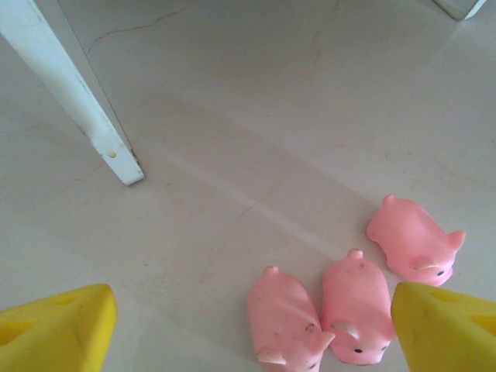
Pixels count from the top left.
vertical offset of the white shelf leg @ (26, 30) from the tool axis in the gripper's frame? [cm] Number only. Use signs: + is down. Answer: -7.4
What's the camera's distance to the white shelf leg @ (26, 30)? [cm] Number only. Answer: 8.3
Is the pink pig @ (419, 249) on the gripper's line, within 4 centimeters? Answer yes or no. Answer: No
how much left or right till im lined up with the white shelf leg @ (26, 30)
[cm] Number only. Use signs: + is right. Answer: -6.3
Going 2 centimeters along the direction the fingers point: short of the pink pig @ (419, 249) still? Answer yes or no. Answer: Yes
